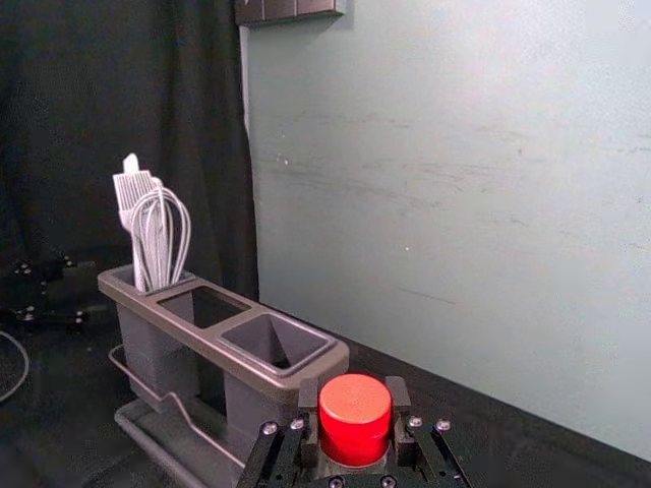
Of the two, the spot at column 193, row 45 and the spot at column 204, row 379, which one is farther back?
the spot at column 193, row 45
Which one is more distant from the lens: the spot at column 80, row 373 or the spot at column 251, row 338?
the spot at column 80, row 373
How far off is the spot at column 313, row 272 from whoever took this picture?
~971 mm
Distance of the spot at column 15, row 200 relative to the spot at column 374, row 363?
~733 mm
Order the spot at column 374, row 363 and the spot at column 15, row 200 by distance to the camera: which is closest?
the spot at column 374, row 363
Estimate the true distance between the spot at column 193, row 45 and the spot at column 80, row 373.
~699 mm
